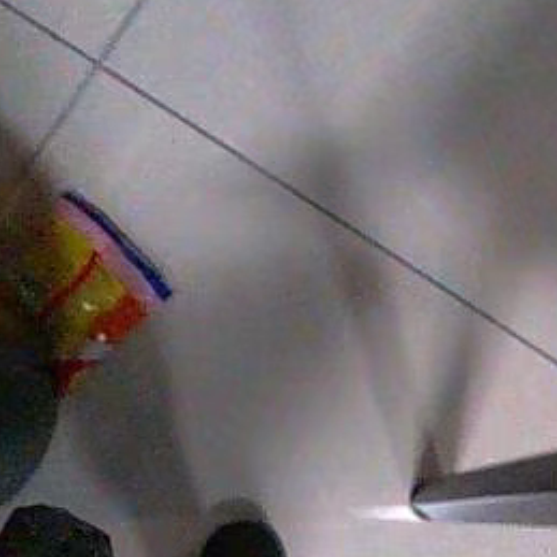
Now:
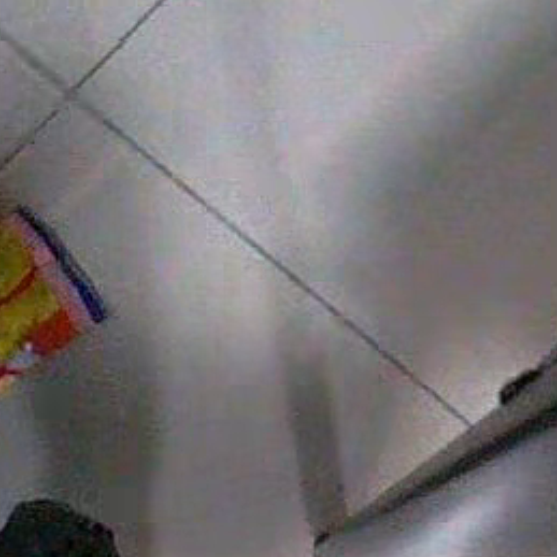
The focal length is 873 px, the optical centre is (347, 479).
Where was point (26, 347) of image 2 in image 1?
[98, 337]
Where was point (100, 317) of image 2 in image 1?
[166, 294]
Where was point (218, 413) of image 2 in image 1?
[295, 376]
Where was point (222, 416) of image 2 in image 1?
[300, 378]
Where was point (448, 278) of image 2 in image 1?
[505, 210]
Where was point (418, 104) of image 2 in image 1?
[453, 32]
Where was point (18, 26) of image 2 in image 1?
[32, 0]
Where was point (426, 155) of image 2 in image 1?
[468, 85]
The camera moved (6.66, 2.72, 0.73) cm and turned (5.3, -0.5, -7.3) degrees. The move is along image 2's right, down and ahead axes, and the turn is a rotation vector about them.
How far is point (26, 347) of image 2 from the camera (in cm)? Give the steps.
Same point in image 1: (98, 337)
Lens distortion: small
With the camera's turn undone = (98, 337) rotated by (-5.3, 0.5, 7.3) degrees = (124, 389)
Shift in x = 124 - 26 = 98 px
Pixels from centre = 124 - 347 = -223 px
Depth = (focal length * move right - pixels from centre * move ahead) / shift = (873 * 6.66 - (-223) * 0.73) / 98 = (5814.18 - (-162.79)) / 98 = 5976.97 / 98 = 61.0 cm
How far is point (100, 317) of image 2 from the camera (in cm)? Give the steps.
Same point in image 1: (166, 294)
Lens distortion: small
With the camera's turn undone = (166, 294) rotated by (-5.3, 0.5, 7.3) degrees = (196, 357)
Shift in x = 196 - 100 = 96 px
Pixels from centre = 196 - 347 = -151 px
Depth = (focal length * move right - pixels from centre * move ahead) / shift = (873 * 6.66 - (-151) * 0.73) / 96 = (5814.18 - (-110.23)) / 96 = 5924.41 / 96 = 61.7 cm
